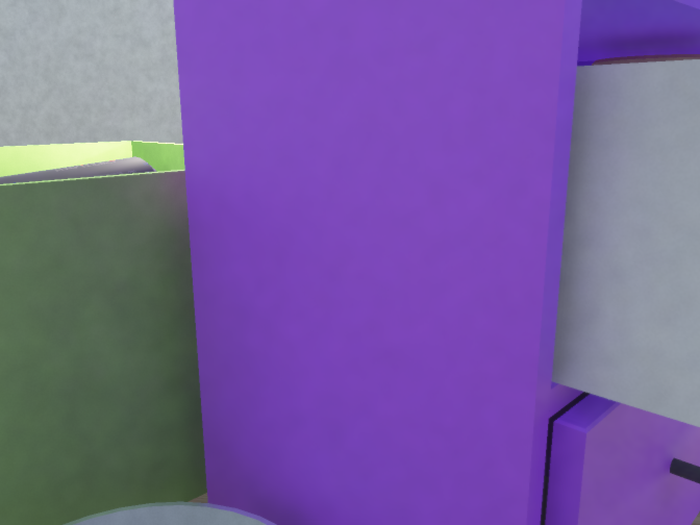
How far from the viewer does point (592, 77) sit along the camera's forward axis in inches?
7.69

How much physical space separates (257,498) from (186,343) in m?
0.107

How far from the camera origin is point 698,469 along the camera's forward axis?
0.304 m

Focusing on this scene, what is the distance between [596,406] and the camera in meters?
0.233

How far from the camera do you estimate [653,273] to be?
0.634ft

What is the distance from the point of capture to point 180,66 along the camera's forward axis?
1.041 ft

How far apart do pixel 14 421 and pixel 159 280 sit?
0.108 metres

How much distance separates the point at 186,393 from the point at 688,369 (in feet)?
0.972

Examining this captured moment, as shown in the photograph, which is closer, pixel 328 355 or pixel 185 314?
pixel 328 355

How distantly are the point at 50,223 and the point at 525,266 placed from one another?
244mm

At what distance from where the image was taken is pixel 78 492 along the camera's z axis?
0.354m

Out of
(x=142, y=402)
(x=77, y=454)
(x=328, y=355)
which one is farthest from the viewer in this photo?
(x=142, y=402)

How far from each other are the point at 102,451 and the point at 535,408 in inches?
10.45

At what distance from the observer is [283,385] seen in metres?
0.305

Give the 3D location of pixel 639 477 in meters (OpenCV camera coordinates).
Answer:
(0.127, 0.094, 0.273)

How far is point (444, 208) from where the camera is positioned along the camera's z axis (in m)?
0.220

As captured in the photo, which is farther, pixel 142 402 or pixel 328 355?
pixel 142 402

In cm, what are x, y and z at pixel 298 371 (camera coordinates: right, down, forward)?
(-2.5, 5.2, 29.5)

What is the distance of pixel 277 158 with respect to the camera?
0.278 meters

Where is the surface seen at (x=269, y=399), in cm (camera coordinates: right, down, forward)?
(-4.2, 7.1, 31.6)

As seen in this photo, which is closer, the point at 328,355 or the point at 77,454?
the point at 328,355

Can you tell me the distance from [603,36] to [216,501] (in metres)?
0.363

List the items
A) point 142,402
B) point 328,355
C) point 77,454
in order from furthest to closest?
point 142,402 > point 77,454 > point 328,355
